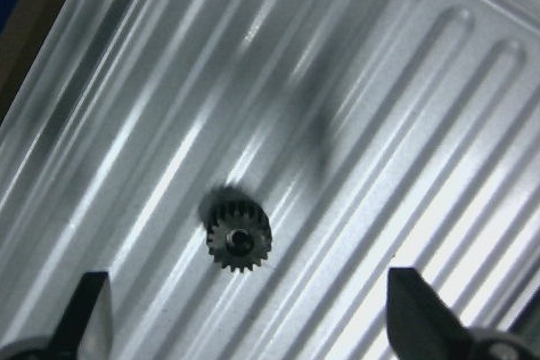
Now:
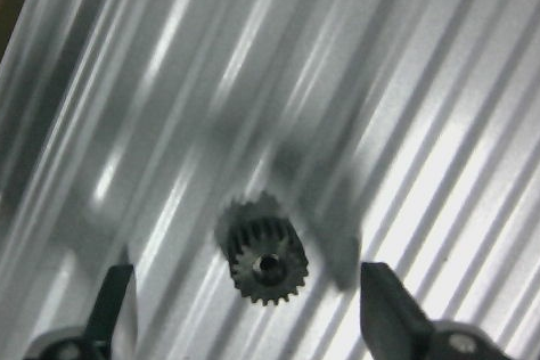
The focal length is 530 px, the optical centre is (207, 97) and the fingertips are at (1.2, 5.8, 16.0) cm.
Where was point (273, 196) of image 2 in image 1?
[250, 183]
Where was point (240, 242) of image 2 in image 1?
[218, 216]
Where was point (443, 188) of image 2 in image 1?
[397, 194]
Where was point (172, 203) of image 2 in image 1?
[166, 178]
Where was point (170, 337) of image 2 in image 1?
[153, 290]
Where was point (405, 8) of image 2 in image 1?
[377, 38]
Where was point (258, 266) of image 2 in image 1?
[230, 238]
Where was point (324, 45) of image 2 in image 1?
[306, 61]
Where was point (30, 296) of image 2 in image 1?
[42, 241]
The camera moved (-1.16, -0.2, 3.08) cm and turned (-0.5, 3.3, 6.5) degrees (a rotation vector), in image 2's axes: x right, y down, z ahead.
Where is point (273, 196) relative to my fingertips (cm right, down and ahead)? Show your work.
Same point in image 1: (250, 183)
Lens distortion: small
Without the rotation = (250, 183) rotated by (0.5, -3.3, -6.5) degrees = (229, 174)
Shift in x = 229 - 273 = -44 px
Pixels from centre = 229 - 207 = 22 px
Depth = (focal length * move right - pixels from centre * move ahead) / shift = (530 * (-1.16) - 22 * 3.08) / (-44) = (-614.8 - 67.76) / (-44) = -682.56 / (-44) = 15.5 cm
Right of the camera = (x - centre x) * depth / focal length = (273 - 207) * 15.5 / 530 = 1.9 cm
Down from the camera = (y - centre y) * depth / focal length = (196 - 97) * 15.5 / 530 = 2.9 cm
From the fingertips = (right, down, depth) - fingertips = (1.9, 2.9, 15.5) - (1.2, 5.8, 16.0) = (0.7, -2.9, -0.5) cm
Would closing now pinch that exact spot? no
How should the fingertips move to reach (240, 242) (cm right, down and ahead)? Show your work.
Same point in image 1: (218, 216)
Lens distortion: small
Without the rotation = (218, 216) rotated by (0.5, -3.3, -6.5) degrees = (201, 211)
Shift in x = 201 - 240 = -39 px
Pixels from centre = 201 - 207 = -6 px
Depth = (focal length * move right - pixels from centre * move ahead) / shift = (530 * (-1.16) - (-6) * 3.08) / (-39) = (-614.8 - (-18.48)) / (-39) = -596.32 / (-39) = 15.3 cm
Right of the camera = (x - centre x) * depth / focal length = (240 - 207) * 15.3 / 530 = 1.0 cm
Down from the camera = (y - centre y) * depth / focal length = (242 - 97) * 15.3 / 530 = 4.2 cm
From the fingertips = (right, down, depth) - fingertips = (1.0, 4.2, 15.3) - (1.2, 5.8, 16.0) = (-0.2, -1.6, -0.7) cm
Would closing now pinch that exact spot? maybe
